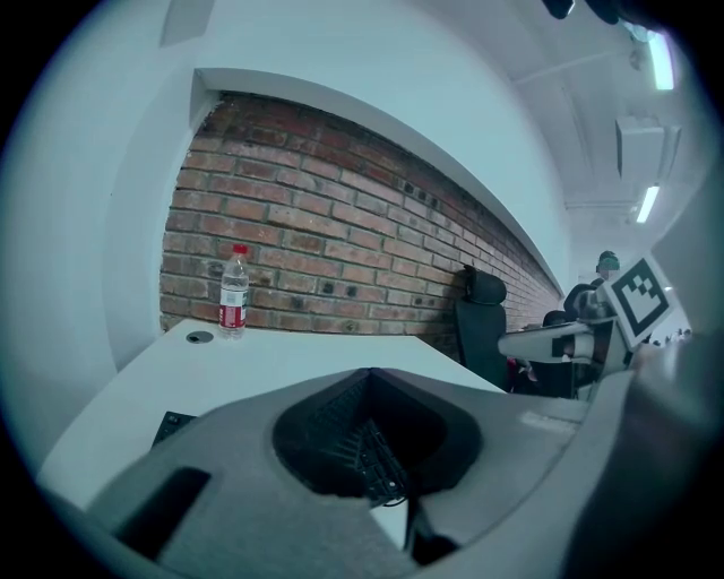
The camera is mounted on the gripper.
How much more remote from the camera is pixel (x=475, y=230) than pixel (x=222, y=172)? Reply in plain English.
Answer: Pixel (x=475, y=230) is 44.5 centimetres farther back.
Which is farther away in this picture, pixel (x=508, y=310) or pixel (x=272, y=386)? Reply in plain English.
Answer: Farther: pixel (x=508, y=310)
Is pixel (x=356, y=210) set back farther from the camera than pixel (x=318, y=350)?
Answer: yes
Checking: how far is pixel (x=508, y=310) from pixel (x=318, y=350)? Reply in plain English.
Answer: It comes to 142.1 centimetres.
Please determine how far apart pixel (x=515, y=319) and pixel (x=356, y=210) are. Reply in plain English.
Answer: approx 161.6 centimetres
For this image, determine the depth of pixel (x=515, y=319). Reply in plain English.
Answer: It's 122.4 centimetres away.
